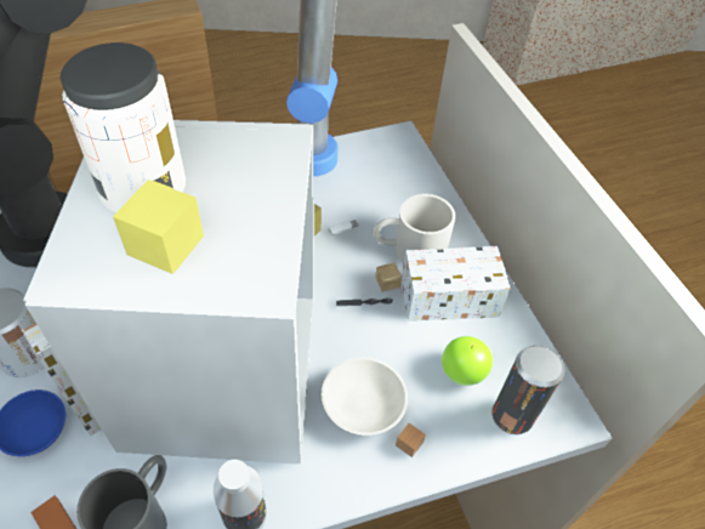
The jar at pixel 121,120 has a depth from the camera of 20 inches.
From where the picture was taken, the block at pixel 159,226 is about 21 inches away.
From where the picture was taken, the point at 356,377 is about 33 inches away.
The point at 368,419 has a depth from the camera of 32 inches.
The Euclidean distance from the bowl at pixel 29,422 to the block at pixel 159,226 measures 17 inches.
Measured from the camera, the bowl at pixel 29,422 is 31 inches away.
